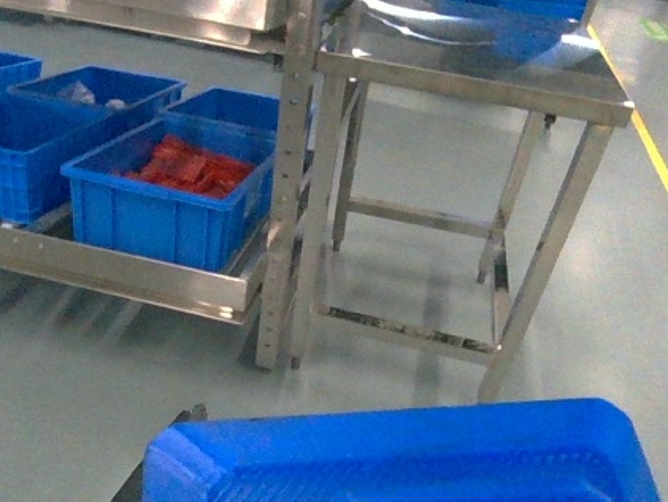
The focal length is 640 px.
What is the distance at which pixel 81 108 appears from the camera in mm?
1652

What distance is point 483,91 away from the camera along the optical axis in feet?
3.745

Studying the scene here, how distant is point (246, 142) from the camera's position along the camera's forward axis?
5.369 ft

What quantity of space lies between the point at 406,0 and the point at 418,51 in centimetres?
44.8

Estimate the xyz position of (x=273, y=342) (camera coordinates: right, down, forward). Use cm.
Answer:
(-14.5, 21.6, 149.1)

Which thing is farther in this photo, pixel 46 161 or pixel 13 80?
pixel 13 80

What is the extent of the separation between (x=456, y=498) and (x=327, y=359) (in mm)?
1595

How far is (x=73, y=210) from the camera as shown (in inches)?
50.33

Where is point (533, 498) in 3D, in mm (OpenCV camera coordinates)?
(20, 25, 65)

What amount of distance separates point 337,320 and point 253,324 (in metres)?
0.325

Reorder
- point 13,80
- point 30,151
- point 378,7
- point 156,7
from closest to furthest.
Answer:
1. point 156,7
2. point 30,151
3. point 378,7
4. point 13,80

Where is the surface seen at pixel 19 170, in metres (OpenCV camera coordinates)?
(-0.646, -0.164, 1.289)

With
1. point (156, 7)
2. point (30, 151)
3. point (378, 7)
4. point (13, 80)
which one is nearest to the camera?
point (156, 7)

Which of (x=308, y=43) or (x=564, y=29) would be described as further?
(x=564, y=29)

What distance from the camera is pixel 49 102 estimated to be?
165.7 centimetres

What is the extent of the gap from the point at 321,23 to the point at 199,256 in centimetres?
49.2

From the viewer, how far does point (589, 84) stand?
1201 millimetres

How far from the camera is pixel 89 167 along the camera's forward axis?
131.2cm

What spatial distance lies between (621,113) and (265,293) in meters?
0.773

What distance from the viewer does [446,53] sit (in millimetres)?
1252

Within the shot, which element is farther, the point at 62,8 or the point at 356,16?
the point at 356,16

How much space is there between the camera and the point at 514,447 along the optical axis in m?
0.070

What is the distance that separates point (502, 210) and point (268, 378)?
2.783 ft
